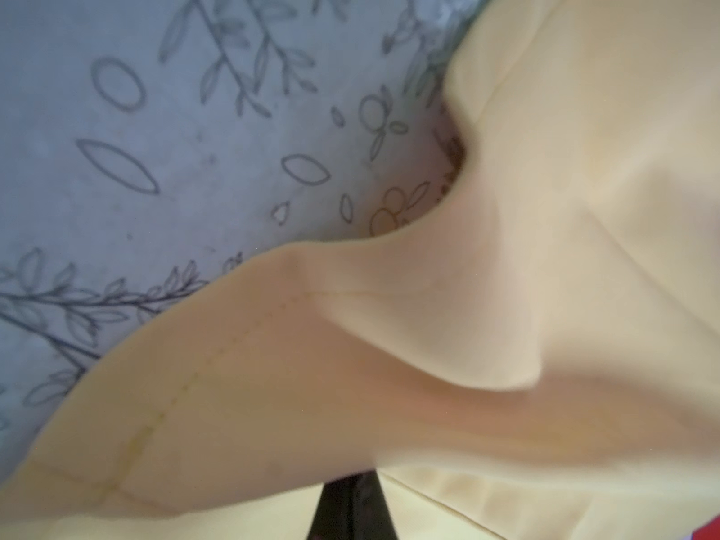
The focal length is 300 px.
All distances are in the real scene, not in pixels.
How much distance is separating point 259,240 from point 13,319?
1.60 inches

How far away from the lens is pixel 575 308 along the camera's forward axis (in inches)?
3.90

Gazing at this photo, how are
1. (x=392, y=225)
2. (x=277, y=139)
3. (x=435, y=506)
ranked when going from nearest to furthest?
(x=277, y=139)
(x=392, y=225)
(x=435, y=506)

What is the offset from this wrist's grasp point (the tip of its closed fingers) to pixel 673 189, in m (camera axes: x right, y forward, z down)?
(0.097, 0.001, -0.076)

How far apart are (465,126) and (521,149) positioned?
0.016 meters

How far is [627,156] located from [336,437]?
106mm

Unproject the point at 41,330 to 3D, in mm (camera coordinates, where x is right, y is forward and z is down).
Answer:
(-54, 50, 10)

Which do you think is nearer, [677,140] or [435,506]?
[677,140]

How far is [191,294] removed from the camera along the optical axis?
60 mm

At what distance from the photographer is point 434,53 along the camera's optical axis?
0.215ft

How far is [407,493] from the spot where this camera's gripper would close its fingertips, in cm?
3.5

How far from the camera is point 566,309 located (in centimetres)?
9.8

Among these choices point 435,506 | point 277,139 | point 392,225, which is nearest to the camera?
point 277,139

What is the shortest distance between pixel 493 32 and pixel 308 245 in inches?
2.33

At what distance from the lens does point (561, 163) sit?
8.1 centimetres

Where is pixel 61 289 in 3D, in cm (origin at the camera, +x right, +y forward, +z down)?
(-5.0, 4.9, 0.3)

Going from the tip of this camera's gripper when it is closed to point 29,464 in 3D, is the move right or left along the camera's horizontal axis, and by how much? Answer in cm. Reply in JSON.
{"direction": "left", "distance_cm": 6.2}

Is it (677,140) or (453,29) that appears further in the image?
(677,140)

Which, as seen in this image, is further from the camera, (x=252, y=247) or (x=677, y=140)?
(x=677, y=140)

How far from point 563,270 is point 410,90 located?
0.068 metres

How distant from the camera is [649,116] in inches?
3.27

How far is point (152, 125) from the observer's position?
1.89 inches

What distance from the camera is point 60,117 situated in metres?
0.043

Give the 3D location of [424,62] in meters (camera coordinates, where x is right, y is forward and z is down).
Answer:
(0.013, 0.065, -0.041)

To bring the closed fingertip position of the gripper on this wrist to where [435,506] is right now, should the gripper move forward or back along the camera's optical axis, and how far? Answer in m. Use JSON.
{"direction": "forward", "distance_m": 0.022}

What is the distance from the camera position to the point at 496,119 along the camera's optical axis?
2.86 inches
